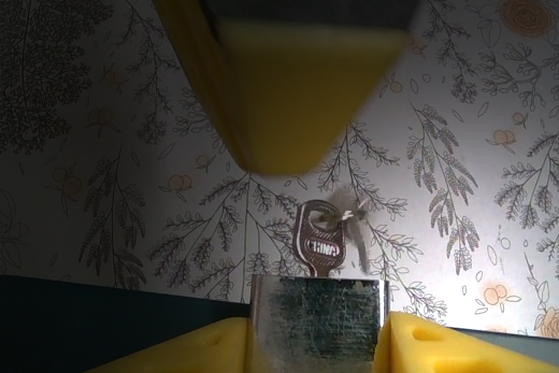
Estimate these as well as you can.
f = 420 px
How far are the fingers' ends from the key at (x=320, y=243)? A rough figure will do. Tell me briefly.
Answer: 2cm, roughly.
